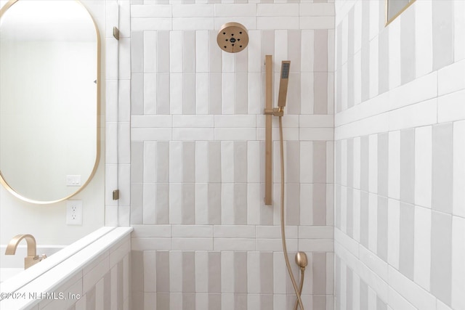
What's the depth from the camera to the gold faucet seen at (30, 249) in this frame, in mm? 1562 millimetres
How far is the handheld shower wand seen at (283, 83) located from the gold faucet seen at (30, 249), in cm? 127.2 centimetres
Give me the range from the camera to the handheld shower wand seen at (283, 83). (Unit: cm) 192.7 centimetres
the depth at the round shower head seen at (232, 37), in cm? 192.2 centimetres
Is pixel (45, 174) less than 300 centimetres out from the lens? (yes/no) Yes
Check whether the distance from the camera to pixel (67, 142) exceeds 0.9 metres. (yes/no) Yes
